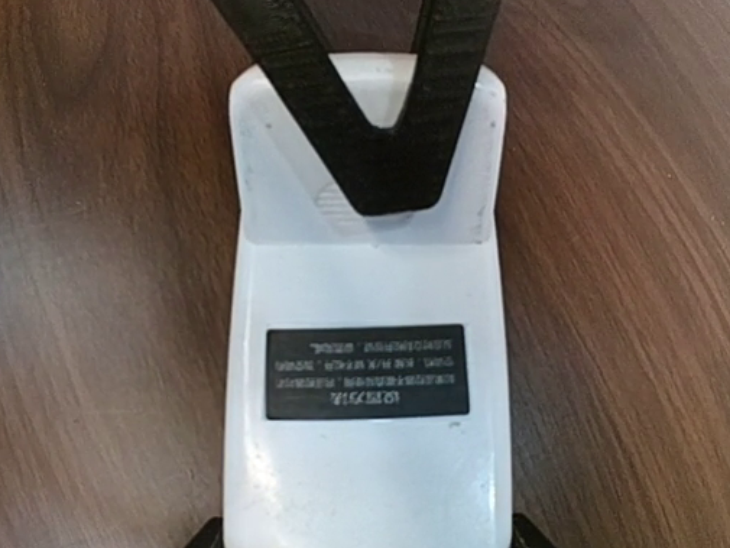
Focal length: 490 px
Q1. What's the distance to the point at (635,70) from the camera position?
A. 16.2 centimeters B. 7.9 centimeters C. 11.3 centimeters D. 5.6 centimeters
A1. A

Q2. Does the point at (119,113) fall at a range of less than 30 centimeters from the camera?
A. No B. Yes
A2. B

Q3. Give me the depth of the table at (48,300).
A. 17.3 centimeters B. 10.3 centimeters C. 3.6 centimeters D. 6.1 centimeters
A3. B

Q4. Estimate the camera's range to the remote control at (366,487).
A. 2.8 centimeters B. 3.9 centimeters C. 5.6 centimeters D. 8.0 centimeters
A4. D

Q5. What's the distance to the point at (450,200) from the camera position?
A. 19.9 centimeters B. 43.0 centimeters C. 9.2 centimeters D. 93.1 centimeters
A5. C

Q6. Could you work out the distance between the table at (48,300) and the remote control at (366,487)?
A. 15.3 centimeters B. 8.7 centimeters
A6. B

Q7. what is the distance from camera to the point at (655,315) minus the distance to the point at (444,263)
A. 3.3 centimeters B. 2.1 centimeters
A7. A

